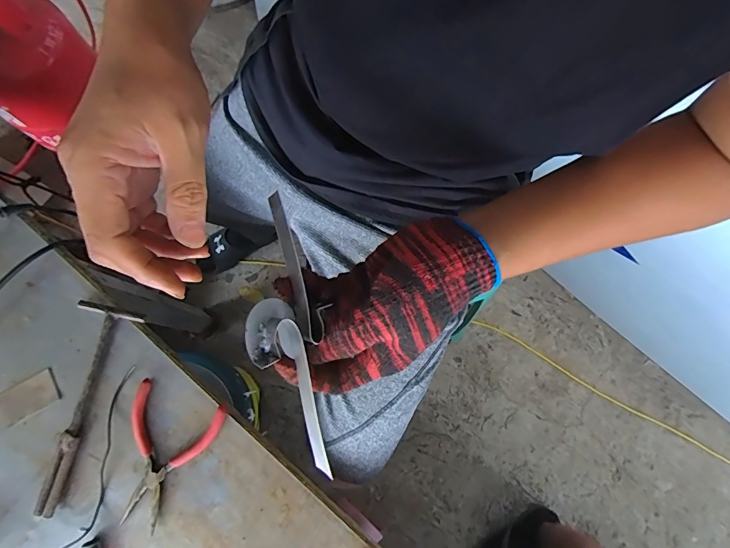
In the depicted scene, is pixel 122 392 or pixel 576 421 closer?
pixel 122 392

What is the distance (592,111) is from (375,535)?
1186 millimetres

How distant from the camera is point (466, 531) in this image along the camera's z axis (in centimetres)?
114.1

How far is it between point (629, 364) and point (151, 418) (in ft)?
4.272

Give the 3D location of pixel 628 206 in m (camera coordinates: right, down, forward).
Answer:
(0.183, -0.047, 0.287)

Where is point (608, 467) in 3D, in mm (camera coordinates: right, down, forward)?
(700, 555, 1185)

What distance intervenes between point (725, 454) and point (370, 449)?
1.296 m

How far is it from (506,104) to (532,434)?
1.147m

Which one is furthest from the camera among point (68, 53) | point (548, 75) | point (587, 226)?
point (68, 53)

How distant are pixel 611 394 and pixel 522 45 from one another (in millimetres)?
1283

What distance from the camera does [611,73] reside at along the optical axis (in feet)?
0.738

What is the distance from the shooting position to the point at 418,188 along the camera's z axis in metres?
0.434

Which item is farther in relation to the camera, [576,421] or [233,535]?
[576,421]

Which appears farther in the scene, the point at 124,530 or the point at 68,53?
the point at 68,53

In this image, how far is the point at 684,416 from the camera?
47.89 inches

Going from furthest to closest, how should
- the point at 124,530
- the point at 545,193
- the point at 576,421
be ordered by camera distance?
the point at 576,421
the point at 124,530
the point at 545,193

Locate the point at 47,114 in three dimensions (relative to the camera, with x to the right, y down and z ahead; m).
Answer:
(-0.804, -0.402, 1.044)

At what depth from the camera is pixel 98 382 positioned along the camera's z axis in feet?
1.538

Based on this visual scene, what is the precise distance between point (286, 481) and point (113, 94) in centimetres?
40.8

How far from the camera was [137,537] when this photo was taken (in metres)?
0.438

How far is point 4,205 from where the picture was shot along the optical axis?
0.503 metres

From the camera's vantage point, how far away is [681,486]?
1185 mm

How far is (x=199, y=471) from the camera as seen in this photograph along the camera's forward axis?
1.494 feet
